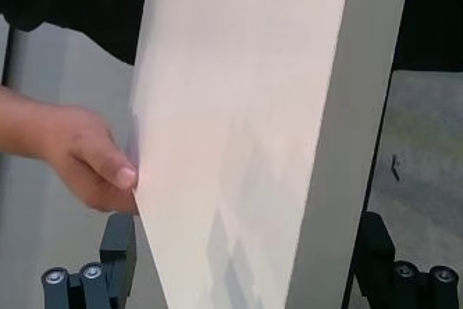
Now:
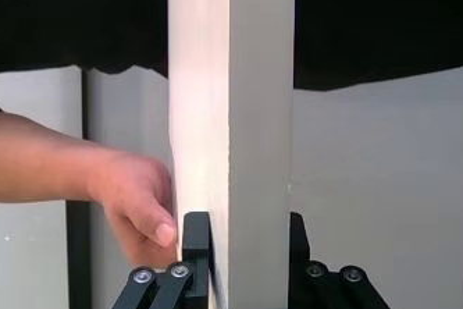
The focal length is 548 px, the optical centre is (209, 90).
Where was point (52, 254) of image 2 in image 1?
out of view
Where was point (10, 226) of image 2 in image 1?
out of view
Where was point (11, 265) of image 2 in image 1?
out of view
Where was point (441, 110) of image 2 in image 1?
hidden
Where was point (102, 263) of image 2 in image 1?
out of view
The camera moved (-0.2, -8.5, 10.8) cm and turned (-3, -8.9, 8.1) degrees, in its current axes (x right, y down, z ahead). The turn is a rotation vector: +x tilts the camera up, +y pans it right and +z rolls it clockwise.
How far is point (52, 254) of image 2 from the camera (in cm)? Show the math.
Match in image 1: out of view, so can't triangulate
Estimated depth ≈ 125.8 cm
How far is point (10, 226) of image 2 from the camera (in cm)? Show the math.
Match in image 1: out of view, so can't triangulate
Estimated depth ≈ 123.8 cm
